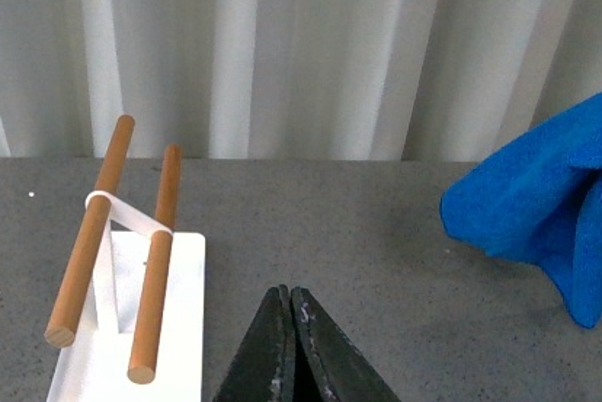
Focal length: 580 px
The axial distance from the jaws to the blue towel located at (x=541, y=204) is 0.262 m.
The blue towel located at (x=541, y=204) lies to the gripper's right.
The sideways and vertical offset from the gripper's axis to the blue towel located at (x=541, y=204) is 0.210 m to the right and 0.141 m down.
